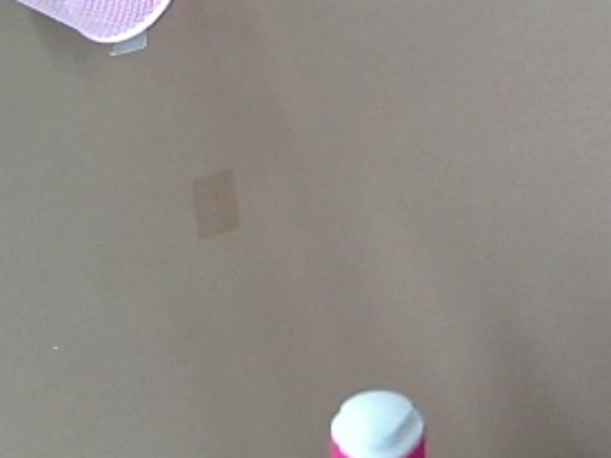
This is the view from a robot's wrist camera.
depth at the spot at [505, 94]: 34.3 cm.
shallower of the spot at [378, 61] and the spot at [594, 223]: The spot at [594, 223].
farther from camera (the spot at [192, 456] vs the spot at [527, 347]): The spot at [192, 456].
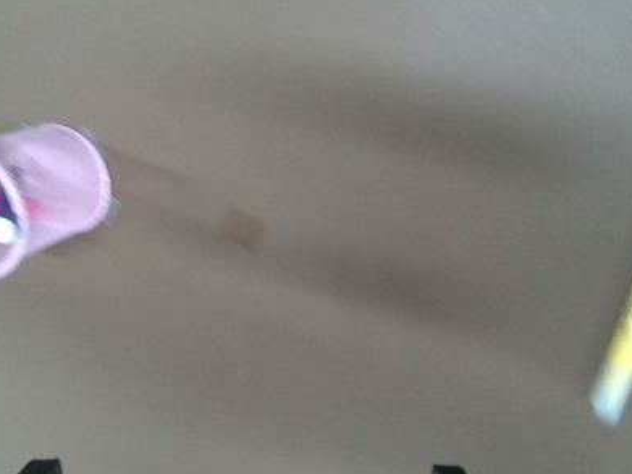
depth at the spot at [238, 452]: 49.2 cm.
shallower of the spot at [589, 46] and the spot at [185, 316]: The spot at [589, 46].
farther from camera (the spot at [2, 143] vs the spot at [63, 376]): The spot at [63, 376].
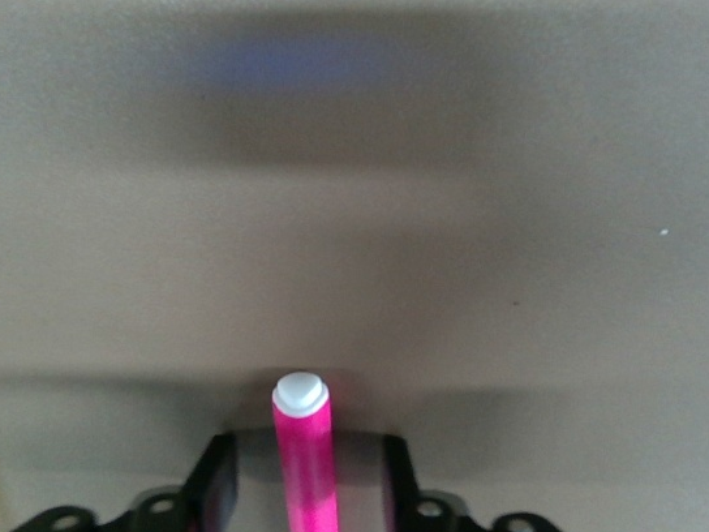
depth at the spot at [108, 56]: 11.0 cm.
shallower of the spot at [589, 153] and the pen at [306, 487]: The spot at [589, 153].
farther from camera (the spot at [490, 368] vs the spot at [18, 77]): The spot at [490, 368].
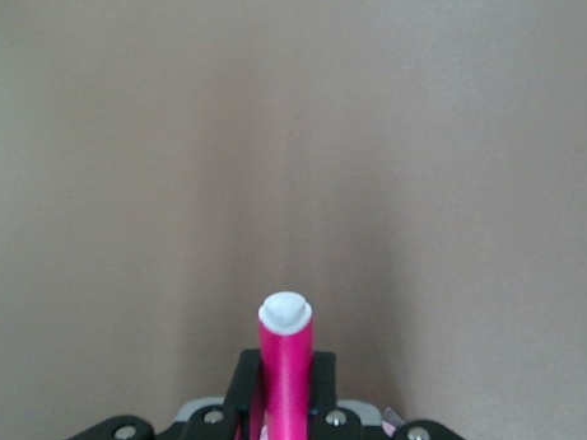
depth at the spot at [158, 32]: 40.5 cm.
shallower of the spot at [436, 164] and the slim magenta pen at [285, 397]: The slim magenta pen at [285, 397].
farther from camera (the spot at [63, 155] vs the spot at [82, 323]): The spot at [63, 155].
